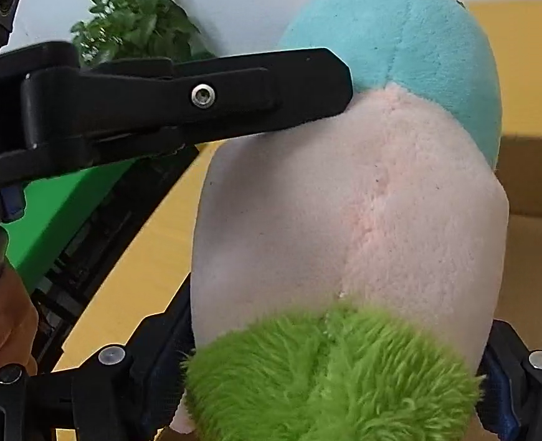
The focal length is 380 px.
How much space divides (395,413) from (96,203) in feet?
3.081

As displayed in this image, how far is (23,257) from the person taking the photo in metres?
0.759

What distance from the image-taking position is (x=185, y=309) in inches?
4.05

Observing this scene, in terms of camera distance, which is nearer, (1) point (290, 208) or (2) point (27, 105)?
(2) point (27, 105)

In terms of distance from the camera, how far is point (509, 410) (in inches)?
2.52

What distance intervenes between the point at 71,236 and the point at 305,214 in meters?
0.902

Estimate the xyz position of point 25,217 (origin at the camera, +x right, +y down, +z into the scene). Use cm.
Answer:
(-70.8, 1.3, 93.6)

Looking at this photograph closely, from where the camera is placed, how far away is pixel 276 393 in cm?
7.3

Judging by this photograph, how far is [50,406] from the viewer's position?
0.068 metres

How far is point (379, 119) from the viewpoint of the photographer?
86 millimetres

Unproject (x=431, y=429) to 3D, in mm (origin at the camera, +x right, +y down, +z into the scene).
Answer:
(30, 44, 64)

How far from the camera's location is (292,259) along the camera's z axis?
0.083 m

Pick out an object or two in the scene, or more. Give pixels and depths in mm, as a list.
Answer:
- potted plant [137,22]: 839 mm

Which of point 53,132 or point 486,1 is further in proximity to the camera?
point 486,1

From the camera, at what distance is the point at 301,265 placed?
0.082 m

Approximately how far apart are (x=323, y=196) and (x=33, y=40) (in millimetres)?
2102

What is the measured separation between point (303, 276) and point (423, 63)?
6.5 cm

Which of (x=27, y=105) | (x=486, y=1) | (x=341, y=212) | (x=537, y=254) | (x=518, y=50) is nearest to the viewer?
(x=27, y=105)
